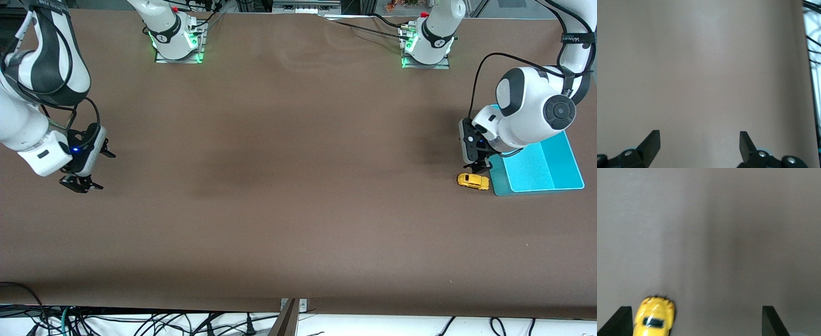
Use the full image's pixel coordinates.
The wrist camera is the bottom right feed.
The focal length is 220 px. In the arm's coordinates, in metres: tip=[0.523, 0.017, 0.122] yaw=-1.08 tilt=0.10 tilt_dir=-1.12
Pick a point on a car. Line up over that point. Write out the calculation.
Car: at (651, 331)
Where the gripper would land: (694, 264)
Error right in the image: about -0.054 m
Error up in the image: about -0.070 m
Image right, in the arm's axes = (cos(yaw), sin(yaw)) = (cos(-1.08), sin(-1.08)) = (0.471, -0.882)
Image up, in the arm's axes = (-sin(yaw), cos(yaw)) = (0.882, 0.471)
Move = error right * image right + error up * image up = -0.054 * (0.471, -0.882) + (-0.070) * (0.882, 0.471) = (-0.087, 0.015) m
Target = tip + move = (0.523, 0.017) + (-0.087, 0.015) = (0.436, 0.032) m
Length of the move = sqrt((-0.087)^2 + 0.015^2) = 0.088 m
Already lined up (within 0.02 m)? 0.088 >= 0.02, so no
